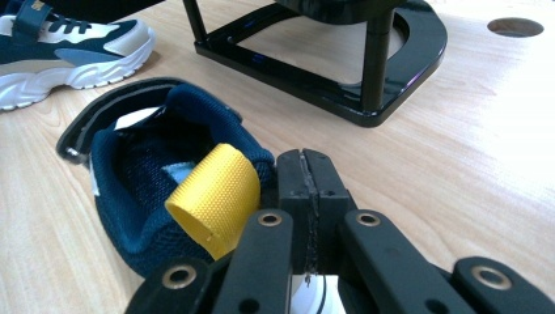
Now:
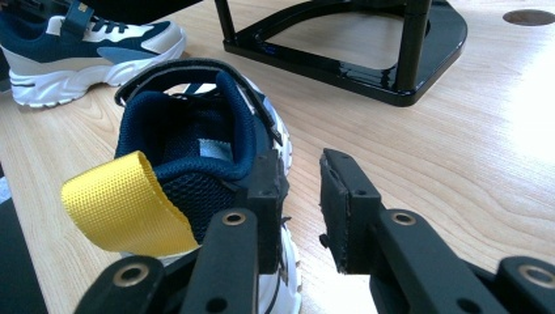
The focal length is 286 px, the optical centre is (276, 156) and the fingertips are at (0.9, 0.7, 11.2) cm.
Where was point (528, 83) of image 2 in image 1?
[501, 104]
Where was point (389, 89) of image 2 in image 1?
[355, 109]
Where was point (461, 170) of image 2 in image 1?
[416, 208]
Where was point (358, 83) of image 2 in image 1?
[325, 98]
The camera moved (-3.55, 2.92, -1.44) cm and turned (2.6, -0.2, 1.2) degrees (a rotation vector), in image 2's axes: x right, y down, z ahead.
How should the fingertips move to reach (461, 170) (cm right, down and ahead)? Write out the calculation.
In image 1: (416, 208)
Lens distortion: small
Without the rotation = (416, 208) rotated by (-2.6, 0.2, -1.2) degrees = (420, 219)
Parallax in y = 219 - 170 = 49 px
Pixels from centre = 219 - 156 = 63 px
Depth = (focal length × move down - pixels from centre × move ahead) / parallax = (286 × 2.92 - 63 × (-1.44)) / 49 = (835.12 - (-90.72)) / 49 = 925.84 / 49 = 18.9 cm
Right of the camera = (x - centre x) × depth / focal length = (461 - 276) × 18.9 / 286 = 12.2 cm
Down from the camera = (y - centre y) × depth / focal length = (170 - 156) × 18.9 / 286 = 0.9 cm
Offset = (right, down, depth) - fingertips = (12.2, 0.9, 18.9) - (0.9, 0.7, 11.2) = (11.3, 0.2, 7.7) cm
Between the fingers? no
